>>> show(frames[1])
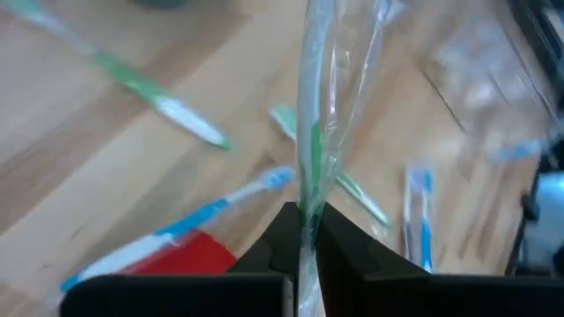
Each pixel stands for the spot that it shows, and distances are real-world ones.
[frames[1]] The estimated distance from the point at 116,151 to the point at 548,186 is 68 cm.
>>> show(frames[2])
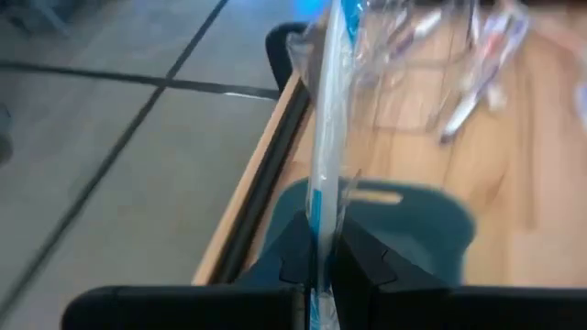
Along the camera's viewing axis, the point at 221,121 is 156 cm out.
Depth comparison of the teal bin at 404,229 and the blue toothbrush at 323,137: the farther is the teal bin.
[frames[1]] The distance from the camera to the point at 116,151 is 20 cm.
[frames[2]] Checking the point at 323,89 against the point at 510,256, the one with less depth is the point at 323,89.
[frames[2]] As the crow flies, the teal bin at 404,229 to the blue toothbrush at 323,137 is 20 cm.
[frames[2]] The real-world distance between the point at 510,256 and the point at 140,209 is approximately 144 cm.
